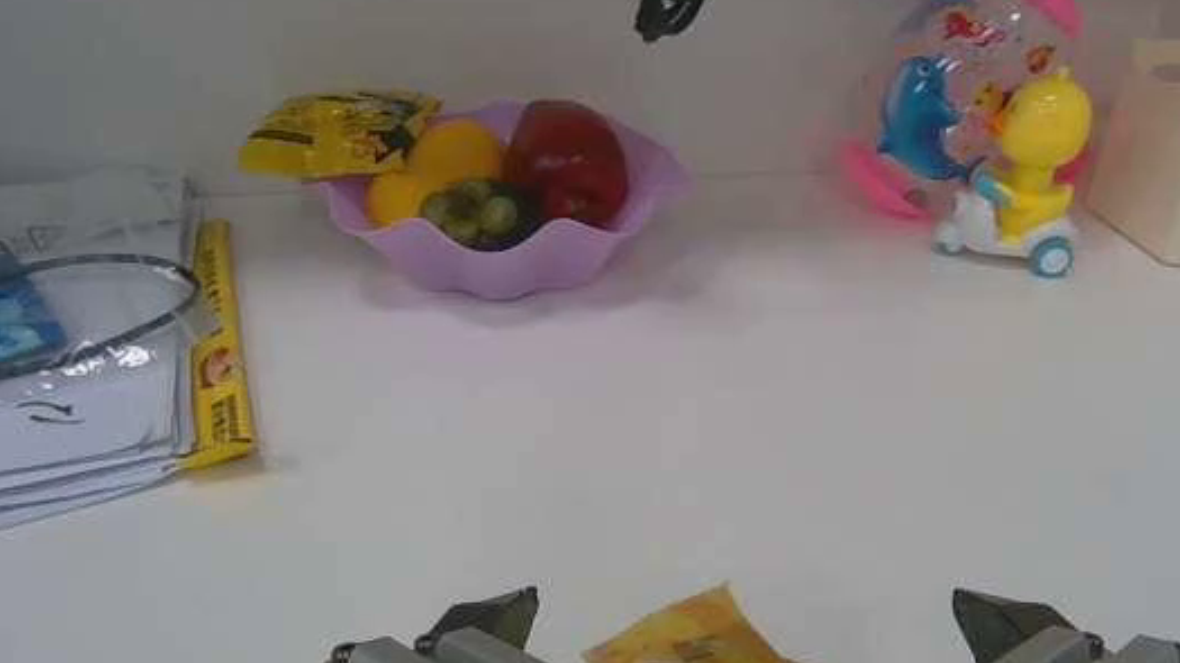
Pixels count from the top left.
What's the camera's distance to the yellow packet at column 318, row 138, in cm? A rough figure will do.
50 cm
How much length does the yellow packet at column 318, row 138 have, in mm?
96 mm
